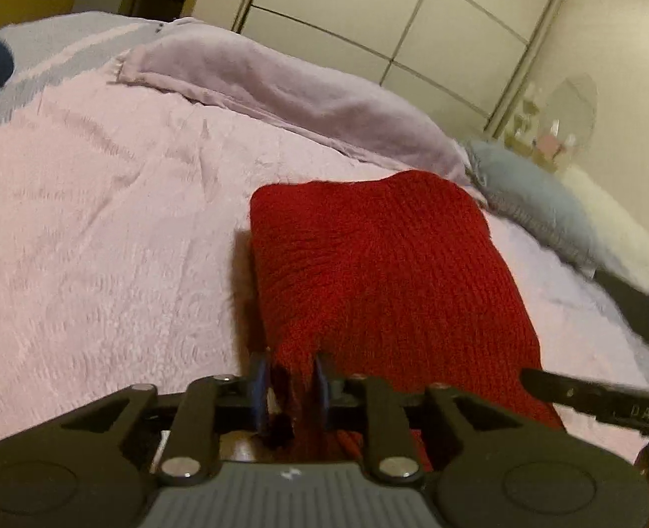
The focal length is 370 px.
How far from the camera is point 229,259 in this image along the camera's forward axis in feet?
0.800

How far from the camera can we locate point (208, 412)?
0.079 metres

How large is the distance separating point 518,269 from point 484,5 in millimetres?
2042

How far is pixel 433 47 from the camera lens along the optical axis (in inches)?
71.94

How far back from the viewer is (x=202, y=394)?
8.7cm

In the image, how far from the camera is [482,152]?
2.704 ft

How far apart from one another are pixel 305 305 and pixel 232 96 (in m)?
0.478

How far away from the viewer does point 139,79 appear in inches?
17.83

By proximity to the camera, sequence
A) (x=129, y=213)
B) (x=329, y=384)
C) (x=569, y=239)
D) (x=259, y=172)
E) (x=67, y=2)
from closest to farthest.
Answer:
(x=329, y=384)
(x=129, y=213)
(x=259, y=172)
(x=569, y=239)
(x=67, y=2)

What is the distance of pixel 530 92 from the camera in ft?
6.025

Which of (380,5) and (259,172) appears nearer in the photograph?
(259,172)

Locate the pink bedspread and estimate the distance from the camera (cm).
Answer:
[73, 251], 18.7 cm

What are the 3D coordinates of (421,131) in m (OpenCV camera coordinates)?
(0.195, -0.263, 0.684)

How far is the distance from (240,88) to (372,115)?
0.242 metres

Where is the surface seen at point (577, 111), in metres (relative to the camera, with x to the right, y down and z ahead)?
(1.380, -0.826, 1.521)

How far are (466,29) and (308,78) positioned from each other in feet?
5.991

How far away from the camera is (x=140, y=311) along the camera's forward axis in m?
0.174

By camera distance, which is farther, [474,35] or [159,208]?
[474,35]
